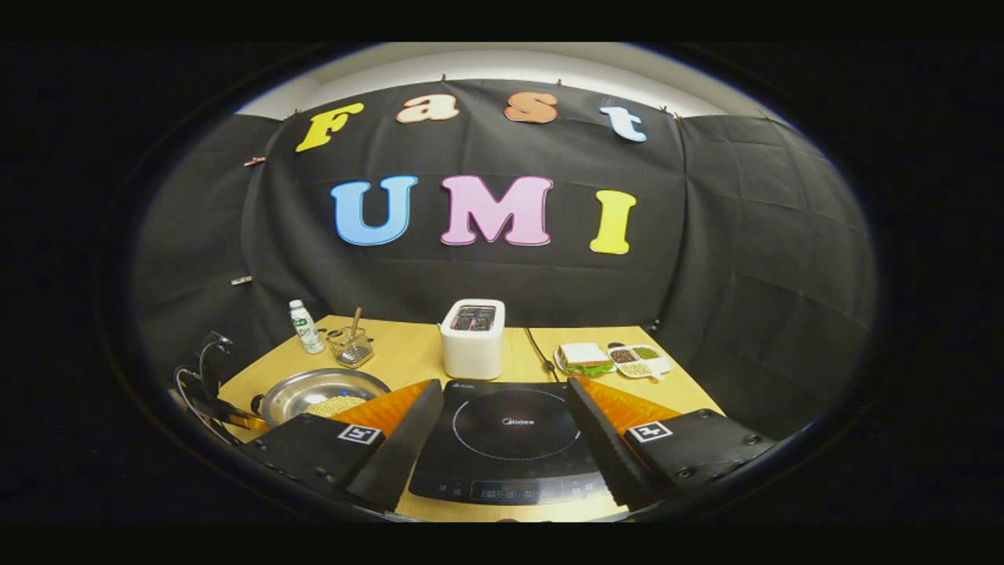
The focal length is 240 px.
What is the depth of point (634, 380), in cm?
45.3
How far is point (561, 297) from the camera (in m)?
0.812
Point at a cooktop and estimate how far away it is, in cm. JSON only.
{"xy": [503, 456], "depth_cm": 25.5}
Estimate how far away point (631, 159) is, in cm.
58.8
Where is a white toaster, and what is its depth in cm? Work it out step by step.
Position in the image: (472, 328)
Edge pixels: (442, 337), (503, 340)
Apparent size = √((503 − 442)² + (340 − 337)²) = 61 px
Actual size ≈ 11.6 cm
Distance = focal length × actual size / apparent size = 240 × 11.6 / 61 = 45.6 cm
